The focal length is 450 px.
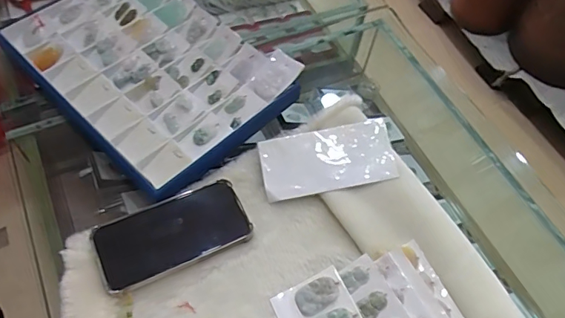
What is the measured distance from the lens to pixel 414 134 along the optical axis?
2.520ft

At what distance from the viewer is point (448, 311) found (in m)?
0.462

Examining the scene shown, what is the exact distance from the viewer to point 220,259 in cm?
49.2

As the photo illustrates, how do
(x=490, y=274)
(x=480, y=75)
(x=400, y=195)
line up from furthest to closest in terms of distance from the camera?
(x=480, y=75) > (x=400, y=195) > (x=490, y=274)

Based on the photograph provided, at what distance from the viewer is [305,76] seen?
0.799m

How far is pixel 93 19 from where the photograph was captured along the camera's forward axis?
2.132 ft

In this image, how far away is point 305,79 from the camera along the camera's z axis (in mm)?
800

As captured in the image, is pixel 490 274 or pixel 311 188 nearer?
pixel 490 274

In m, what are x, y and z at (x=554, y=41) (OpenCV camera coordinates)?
(0.981, -0.421, 1.634)

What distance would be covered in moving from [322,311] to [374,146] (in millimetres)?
201

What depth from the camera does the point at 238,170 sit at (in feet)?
1.802

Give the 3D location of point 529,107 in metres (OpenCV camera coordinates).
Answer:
(0.962, -0.201, 1.762)

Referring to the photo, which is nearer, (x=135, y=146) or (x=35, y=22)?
(x=135, y=146)

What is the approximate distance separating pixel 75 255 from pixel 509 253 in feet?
1.995

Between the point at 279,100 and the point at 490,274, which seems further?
the point at 279,100

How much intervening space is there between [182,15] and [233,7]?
24.0 centimetres

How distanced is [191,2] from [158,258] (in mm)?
389

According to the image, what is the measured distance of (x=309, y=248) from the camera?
50.9 centimetres

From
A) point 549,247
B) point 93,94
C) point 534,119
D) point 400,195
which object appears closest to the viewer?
point 400,195

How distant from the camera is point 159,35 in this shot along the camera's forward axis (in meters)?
0.643

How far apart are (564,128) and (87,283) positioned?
1.702m

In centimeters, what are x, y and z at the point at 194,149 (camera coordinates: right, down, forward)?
(-10.7, -1.1, 55.1)

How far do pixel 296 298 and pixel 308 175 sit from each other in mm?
144
